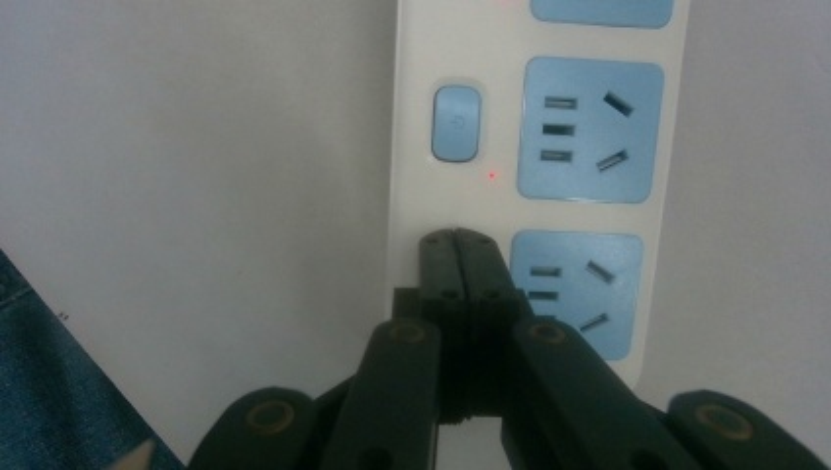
Along whichever side is longest, how long is the small blue button at (457,106)? (in cm)
Answer: Tip to tip, the small blue button at (457,106) measures about 1.8 cm.
How wide do my fingers need to spread to hold the small blue button at (457,106)? (in cm)
Answer: The estimated width of the small blue button at (457,106) is 1.1 cm.
Report the depth value at the power strip. (in cm)
Answer: The z-distance from the camera to the power strip is 10.3 cm.
